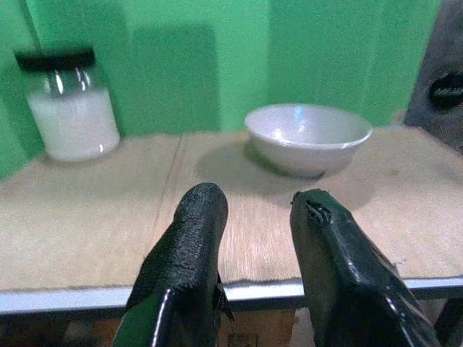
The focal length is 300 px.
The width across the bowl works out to 13 cm.
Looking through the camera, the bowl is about 44 cm away.
